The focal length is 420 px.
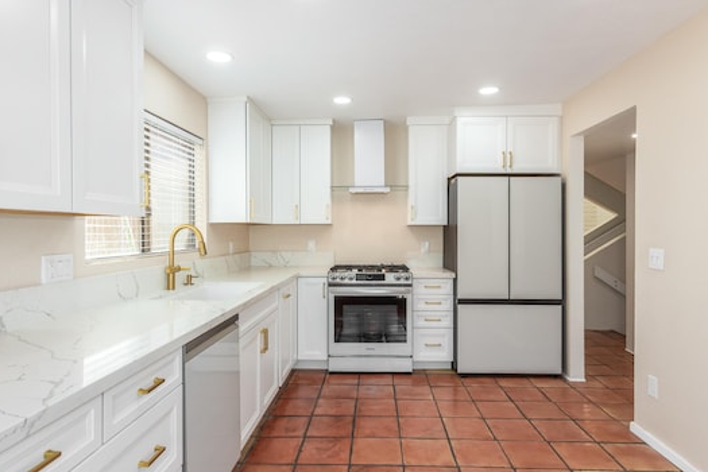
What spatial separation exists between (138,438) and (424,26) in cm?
222

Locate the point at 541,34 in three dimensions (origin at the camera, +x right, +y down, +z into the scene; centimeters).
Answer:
(103, -111, 234)

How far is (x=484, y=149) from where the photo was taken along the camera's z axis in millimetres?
3752

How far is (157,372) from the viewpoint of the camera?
1.30 meters

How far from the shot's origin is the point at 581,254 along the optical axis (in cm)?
360

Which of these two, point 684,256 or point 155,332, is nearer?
point 155,332

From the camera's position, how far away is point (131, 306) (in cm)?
195

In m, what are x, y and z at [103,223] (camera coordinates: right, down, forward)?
(-1.30, -0.07, 2.08)

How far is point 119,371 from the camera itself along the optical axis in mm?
1068

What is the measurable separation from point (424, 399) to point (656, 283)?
1.69 metres

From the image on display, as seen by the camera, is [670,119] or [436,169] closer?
[670,119]

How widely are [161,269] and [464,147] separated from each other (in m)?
2.69

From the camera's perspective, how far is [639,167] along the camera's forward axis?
2653 mm

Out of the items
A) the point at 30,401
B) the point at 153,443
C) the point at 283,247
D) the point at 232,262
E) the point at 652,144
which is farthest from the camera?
the point at 283,247

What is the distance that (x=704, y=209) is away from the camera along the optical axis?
2162 millimetres

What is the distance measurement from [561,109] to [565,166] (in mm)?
497

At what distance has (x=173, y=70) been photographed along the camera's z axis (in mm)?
2712

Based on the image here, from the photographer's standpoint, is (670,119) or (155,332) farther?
(670,119)

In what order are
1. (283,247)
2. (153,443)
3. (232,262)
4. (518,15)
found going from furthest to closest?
(283,247) > (232,262) > (518,15) > (153,443)

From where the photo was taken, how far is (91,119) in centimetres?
145

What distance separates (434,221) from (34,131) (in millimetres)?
3377

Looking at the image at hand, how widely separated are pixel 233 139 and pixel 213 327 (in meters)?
2.02

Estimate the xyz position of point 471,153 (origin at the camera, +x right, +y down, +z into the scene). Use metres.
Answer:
(1.03, -0.74, 3.75)
